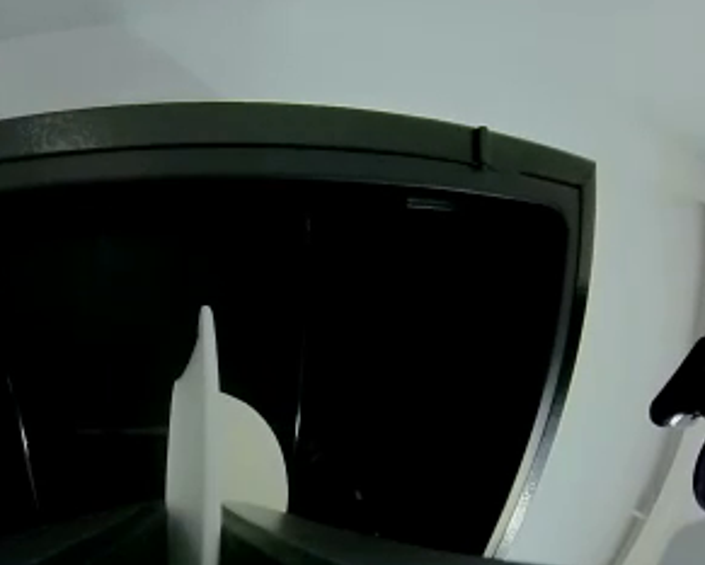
Estimate depth: the spot at pixel (x=151, y=435). (in m) Number only.
0.392
Is it the case that the spot at pixel (x=81, y=127) lies farther from the camera than the spot at pixel (x=466, y=144)? Return a boolean.
False
Identify the one closer to the camera: the spot at pixel (x=374, y=161) or the spot at pixel (x=178, y=139).
spot at pixel (x=178, y=139)
Check which of the spot at pixel (x=308, y=149) and the spot at pixel (x=39, y=166) is farther from the camera.
spot at pixel (x=308, y=149)
Measure how far the spot at pixel (x=151, y=435) and the spot at pixel (x=374, y=161) are from each other. (in m) Number only.
0.424
Give the 3D distance separating the spot at pixel (x=466, y=144) and the spot at pixel (x=308, y=149). (in m) Number only.
0.081
What distance separates the spot at pixel (x=39, y=166) from the spot at pixel (x=178, y=139), in m? Number only.
0.058
